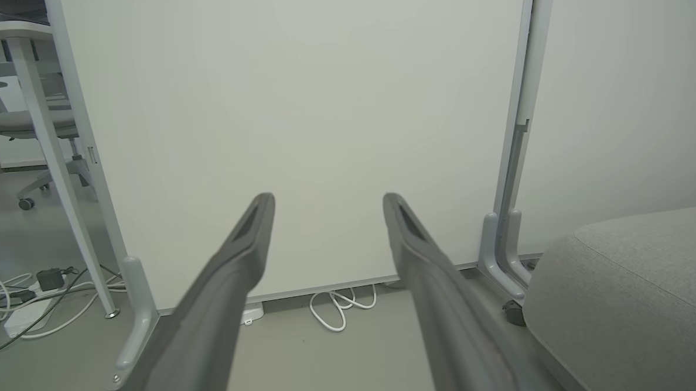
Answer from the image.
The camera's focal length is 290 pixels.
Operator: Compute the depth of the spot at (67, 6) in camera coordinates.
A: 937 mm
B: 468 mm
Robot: B
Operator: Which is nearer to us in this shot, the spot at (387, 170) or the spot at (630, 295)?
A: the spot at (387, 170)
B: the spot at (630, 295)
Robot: B
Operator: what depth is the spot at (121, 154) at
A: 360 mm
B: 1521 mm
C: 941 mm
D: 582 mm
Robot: D
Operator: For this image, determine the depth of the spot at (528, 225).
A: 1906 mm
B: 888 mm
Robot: B
